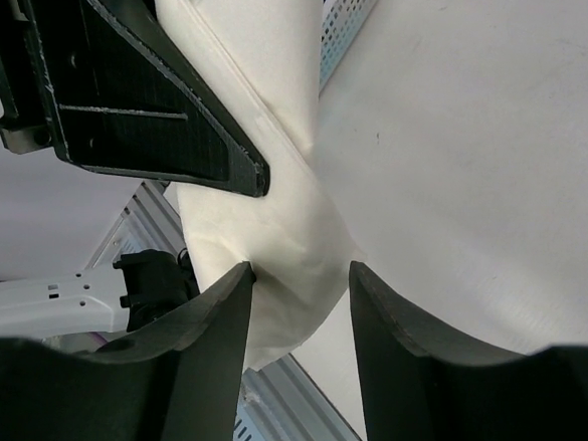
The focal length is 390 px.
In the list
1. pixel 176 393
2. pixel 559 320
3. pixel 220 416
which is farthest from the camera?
pixel 559 320

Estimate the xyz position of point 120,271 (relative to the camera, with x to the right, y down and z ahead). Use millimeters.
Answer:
(-189, 56, 428)

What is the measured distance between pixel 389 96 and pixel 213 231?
15.67 inches

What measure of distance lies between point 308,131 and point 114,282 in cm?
36.1

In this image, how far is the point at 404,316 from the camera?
0.093 meters

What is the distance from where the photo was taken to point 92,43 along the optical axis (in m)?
0.141

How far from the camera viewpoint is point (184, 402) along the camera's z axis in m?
0.069

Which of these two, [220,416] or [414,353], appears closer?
[414,353]

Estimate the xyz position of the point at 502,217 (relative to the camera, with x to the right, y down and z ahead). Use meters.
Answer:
(0.203, -0.003, 0.375)

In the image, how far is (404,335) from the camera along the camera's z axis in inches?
3.22

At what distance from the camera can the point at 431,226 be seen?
1.350 feet

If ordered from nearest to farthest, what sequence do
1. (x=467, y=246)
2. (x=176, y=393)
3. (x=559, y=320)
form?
1. (x=176, y=393)
2. (x=559, y=320)
3. (x=467, y=246)

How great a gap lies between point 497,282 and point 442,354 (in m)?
0.339

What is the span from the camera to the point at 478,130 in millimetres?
412

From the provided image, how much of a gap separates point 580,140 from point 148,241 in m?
0.617

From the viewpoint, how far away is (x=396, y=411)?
0.252 ft

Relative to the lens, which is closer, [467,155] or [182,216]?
[182,216]

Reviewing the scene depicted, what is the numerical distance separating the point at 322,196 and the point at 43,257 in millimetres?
734

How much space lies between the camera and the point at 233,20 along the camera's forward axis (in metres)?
0.115

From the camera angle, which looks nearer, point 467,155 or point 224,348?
point 224,348

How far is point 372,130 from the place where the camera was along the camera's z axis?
0.487 meters

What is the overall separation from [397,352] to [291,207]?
2.62 inches

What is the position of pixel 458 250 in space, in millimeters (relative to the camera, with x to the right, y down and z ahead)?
(166, 30, 389)
